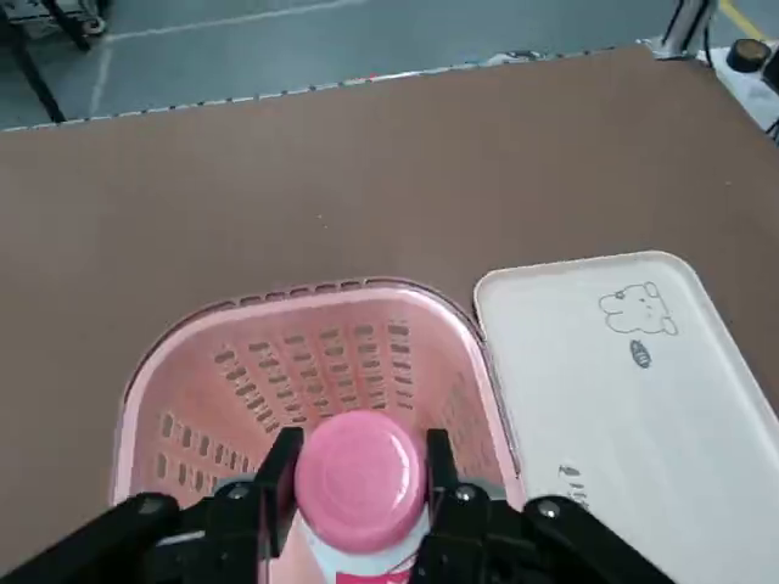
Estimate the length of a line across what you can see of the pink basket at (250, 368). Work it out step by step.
Physical span ≈ 19.2 cm
Edges: (125, 403), (488, 379)
Span in the image = √((488 − 125)² + (403 − 379)²) = 364 px
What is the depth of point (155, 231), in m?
0.532
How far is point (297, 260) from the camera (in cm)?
50.3
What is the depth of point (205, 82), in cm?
191.0
